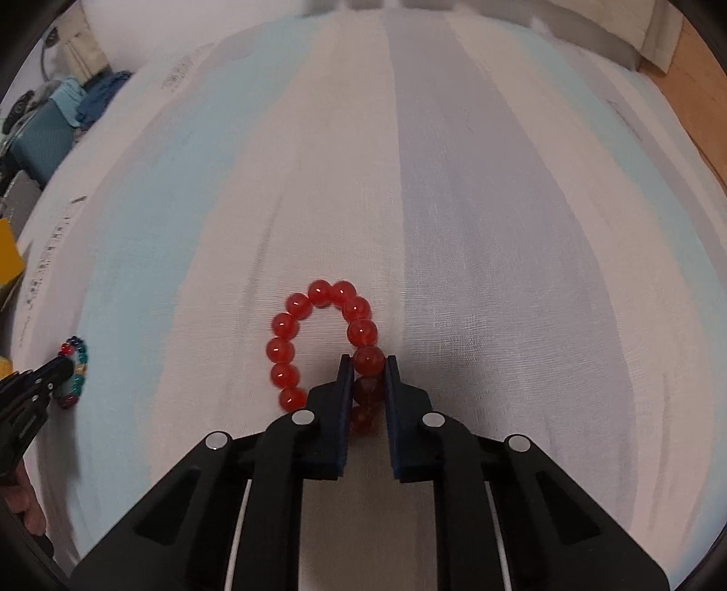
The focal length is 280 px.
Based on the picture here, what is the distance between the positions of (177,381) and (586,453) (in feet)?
0.779

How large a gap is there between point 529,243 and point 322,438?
170mm

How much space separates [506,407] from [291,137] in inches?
10.68

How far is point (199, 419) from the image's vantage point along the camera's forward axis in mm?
120

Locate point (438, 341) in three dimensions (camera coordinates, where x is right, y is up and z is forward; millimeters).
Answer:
(34, -23, 138)

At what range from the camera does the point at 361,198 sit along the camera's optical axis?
18.5 cm

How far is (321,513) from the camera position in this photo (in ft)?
0.332

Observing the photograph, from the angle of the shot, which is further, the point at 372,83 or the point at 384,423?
the point at 372,83

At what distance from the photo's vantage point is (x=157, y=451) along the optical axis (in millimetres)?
109

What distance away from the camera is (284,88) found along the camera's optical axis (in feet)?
0.928

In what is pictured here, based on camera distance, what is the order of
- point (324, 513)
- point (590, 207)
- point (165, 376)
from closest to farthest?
1. point (324, 513)
2. point (165, 376)
3. point (590, 207)

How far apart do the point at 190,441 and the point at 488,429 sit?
15.6cm

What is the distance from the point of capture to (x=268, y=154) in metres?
0.216

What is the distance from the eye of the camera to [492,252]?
0.162 m

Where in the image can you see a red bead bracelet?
(290,349)

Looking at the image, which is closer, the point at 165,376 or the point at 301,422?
the point at 301,422

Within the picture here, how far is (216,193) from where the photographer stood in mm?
196

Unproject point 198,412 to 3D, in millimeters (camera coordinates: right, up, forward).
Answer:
(-94, -63, 122)
